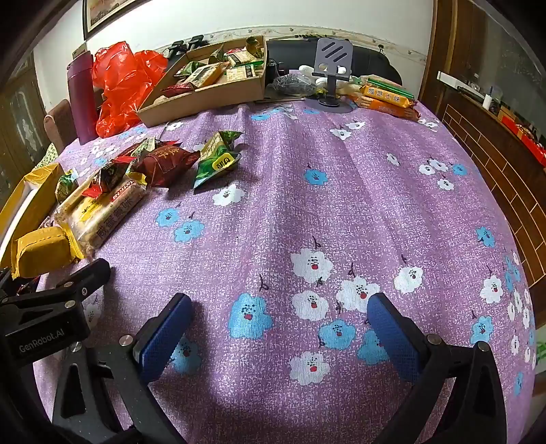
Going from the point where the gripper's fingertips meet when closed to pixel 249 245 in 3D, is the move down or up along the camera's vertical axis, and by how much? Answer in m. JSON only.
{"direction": "up", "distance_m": 0.030}

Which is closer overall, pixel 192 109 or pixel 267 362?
pixel 267 362

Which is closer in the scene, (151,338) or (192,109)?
(151,338)

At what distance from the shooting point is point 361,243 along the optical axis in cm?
13.7

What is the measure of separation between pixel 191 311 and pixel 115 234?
0.110 m

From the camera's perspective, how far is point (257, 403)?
3.15 inches

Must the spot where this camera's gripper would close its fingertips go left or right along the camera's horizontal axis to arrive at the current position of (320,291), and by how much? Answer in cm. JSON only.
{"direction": "right", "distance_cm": 2.4}

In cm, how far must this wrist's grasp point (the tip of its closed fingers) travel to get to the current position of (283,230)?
4.0

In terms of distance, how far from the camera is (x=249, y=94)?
24.3cm

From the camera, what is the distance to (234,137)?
7.07 inches

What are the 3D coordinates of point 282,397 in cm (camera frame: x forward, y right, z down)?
(8.2, 0.2, 8.1)

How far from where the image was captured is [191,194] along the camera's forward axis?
0.170 m

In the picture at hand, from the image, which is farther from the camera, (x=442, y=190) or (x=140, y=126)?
(x=140, y=126)

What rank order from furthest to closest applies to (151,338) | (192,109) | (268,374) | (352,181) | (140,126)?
1. (140,126)
2. (192,109)
3. (352,181)
4. (268,374)
5. (151,338)

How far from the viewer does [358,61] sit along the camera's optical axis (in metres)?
0.921

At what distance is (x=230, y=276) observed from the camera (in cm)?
12.4

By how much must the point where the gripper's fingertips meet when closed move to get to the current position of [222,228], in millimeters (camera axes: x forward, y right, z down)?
(15, -40, -41)

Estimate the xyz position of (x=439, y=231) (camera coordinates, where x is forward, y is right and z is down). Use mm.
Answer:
(136, 133, -3)

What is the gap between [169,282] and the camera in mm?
121

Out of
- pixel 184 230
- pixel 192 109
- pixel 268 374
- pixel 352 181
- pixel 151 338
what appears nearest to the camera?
pixel 151 338

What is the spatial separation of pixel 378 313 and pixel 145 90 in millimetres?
463

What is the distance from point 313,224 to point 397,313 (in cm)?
8.3

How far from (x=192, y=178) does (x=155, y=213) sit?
0.162ft

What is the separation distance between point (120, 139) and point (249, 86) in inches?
9.32

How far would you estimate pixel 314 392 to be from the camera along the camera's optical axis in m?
0.083

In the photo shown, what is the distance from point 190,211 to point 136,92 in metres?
0.339

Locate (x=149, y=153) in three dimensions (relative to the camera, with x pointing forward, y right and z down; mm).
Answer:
(160, -120, -76)
